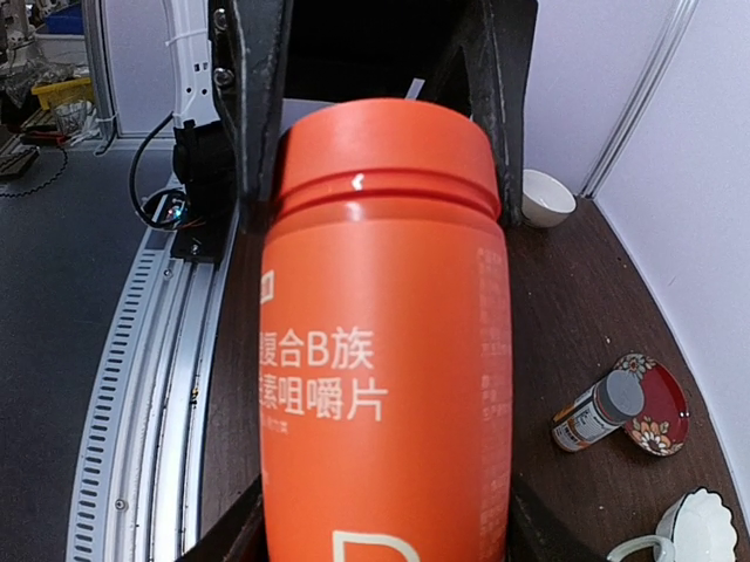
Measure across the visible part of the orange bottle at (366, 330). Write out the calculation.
Real span ≈ 4.4 cm
Edges: (261, 330), (510, 330)
Apparent span = 510 - 261 = 249 px
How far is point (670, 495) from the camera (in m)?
0.36
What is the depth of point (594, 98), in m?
0.67
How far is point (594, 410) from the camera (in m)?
0.34
